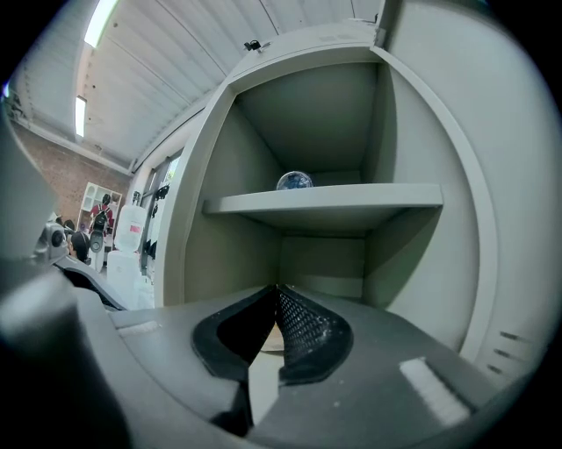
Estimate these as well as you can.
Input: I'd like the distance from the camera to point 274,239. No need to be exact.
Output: 0.43 m
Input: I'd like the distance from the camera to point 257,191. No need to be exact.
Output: 0.32 m
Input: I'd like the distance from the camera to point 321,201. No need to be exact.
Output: 0.12 m
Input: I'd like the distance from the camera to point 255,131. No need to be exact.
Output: 0.30 m
